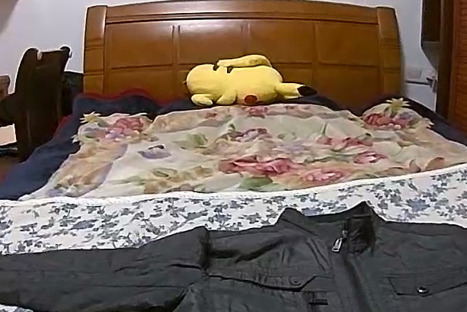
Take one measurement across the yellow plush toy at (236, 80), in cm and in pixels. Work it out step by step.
Actual span ~ 38.2 cm
Edges: (186, 86), (282, 76)
Span in pixels = sqrt((282 - 186)**2 + (86 - 76)**2) = 97 px
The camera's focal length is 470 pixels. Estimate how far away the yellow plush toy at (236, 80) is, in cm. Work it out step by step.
Distance from the camera = focal length * actual span / span in pixels = 470 * 38.2 / 97 = 185.1 cm
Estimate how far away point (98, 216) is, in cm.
78.9
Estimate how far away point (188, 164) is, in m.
1.180
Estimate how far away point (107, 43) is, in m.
1.819
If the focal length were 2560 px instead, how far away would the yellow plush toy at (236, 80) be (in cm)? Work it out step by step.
Distance from the camera = focal length * actual span / span in pixels = 2560 * 38.2 / 97 = 1008.2 cm
